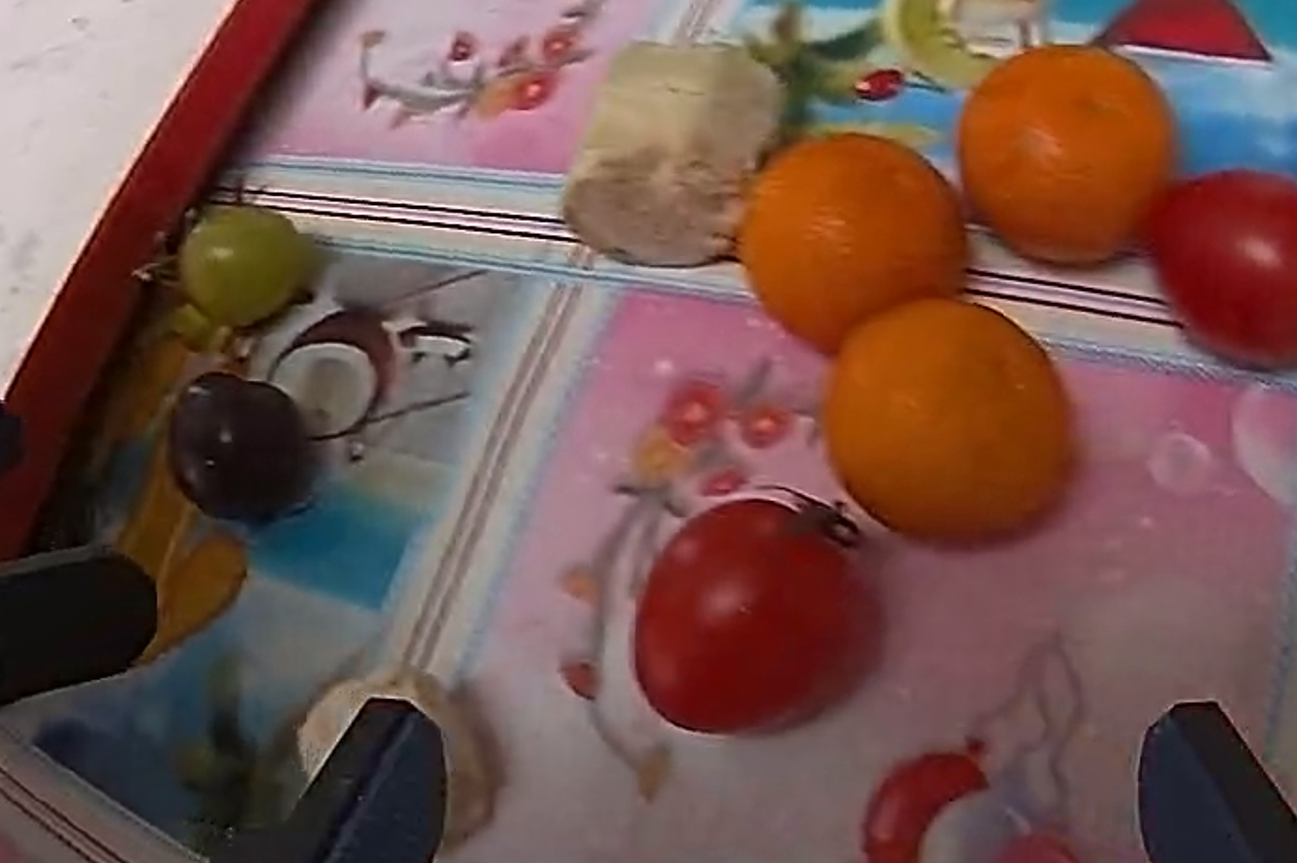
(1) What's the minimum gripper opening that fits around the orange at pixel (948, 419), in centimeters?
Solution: 4
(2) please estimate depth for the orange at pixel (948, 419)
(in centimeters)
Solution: 15
